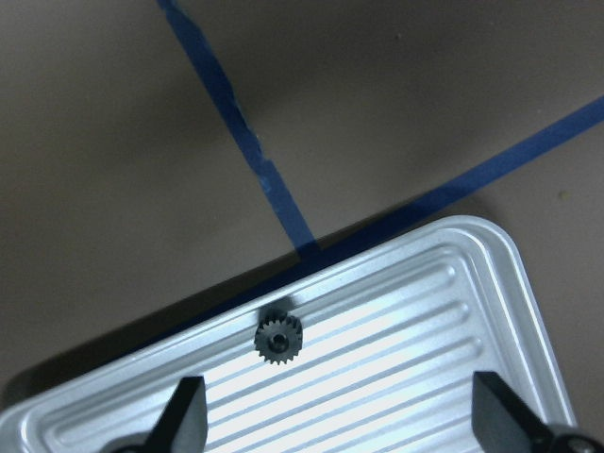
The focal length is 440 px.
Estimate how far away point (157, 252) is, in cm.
19.8
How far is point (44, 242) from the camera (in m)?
0.195
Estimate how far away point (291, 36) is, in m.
0.181
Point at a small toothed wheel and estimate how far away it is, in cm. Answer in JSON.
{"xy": [277, 339], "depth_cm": 19.8}
